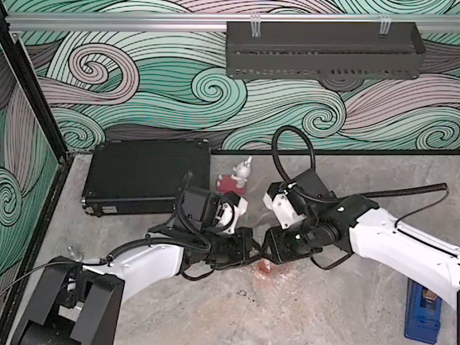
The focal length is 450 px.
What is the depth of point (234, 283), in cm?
98.3
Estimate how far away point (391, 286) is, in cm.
97.7
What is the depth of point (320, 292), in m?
0.968
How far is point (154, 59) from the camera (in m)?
1.053
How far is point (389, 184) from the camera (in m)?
1.164
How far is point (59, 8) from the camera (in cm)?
96.6
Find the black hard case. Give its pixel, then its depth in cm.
(119, 179), 116.3 cm
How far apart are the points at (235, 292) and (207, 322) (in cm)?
8.9
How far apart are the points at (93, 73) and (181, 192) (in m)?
0.512
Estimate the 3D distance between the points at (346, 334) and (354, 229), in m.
0.369
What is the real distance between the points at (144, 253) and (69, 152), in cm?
77.4
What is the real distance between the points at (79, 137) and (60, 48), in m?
0.276
